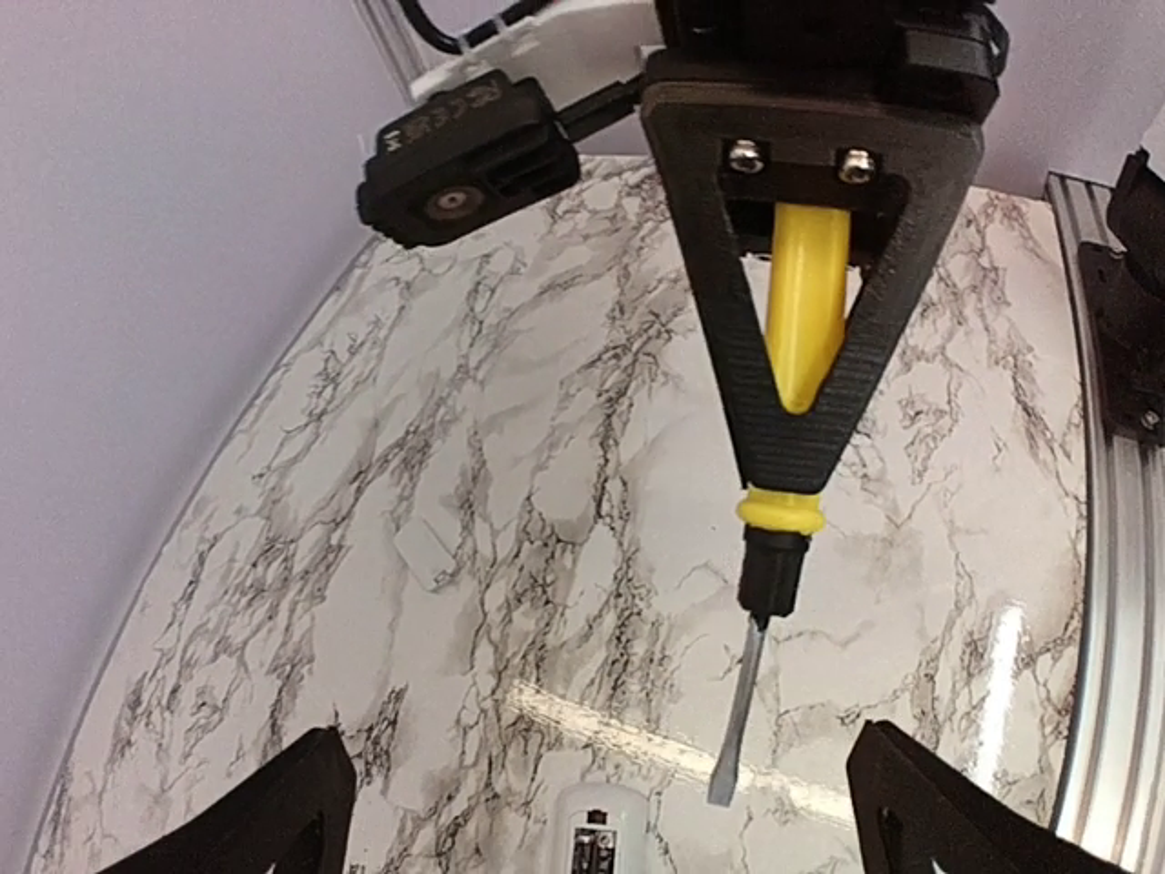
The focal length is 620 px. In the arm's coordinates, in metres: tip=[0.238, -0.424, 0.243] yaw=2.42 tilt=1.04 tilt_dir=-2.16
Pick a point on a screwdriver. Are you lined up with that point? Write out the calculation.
Screwdriver: at (810, 235)
Spot straight below the gripper: (707, 803)
Gap right in the picture ≈ 0.052 m
Gap up in the picture ≈ 0.088 m
Picture right, in the arm's axes = (cos(yaw), sin(yaw)) = (cos(2.42), sin(2.42)) = (-0.751, 0.661)
Picture up, in the arm's axes = (-sin(yaw), cos(yaw)) = (-0.661, -0.751)
Move = gap right * picture right + gap up * picture up = 0.052 * (-0.751, 0.661) + 0.088 * (-0.661, -0.751) = (-0.097, -0.032) m
Target = tip + move = (0.238, -0.424) + (-0.097, -0.032) = (0.141, -0.456) m
Distance to move = sqrt((-0.097)^2 + (-0.032)^2) = 0.102 m
Lined up (within 0.02 m)? 0.102 >= 0.02, so no
